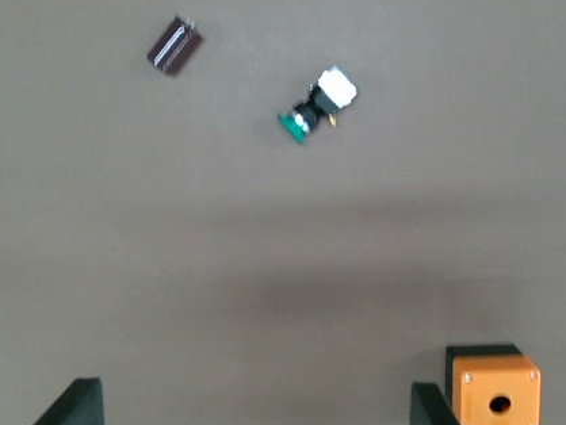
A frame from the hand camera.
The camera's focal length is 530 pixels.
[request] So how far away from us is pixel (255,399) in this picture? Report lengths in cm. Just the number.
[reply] 59.3
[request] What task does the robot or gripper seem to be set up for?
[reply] Picking up small parts
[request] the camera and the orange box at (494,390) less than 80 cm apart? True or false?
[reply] True
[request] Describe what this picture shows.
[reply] A plain greyish-brown surface holds a small dark brown cylinder and a push-button switch with a green cap, while dark gripper fingers and an orange block with a round hole appear along the bottom edge.
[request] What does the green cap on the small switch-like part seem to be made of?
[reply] It seems to be made of plastic.
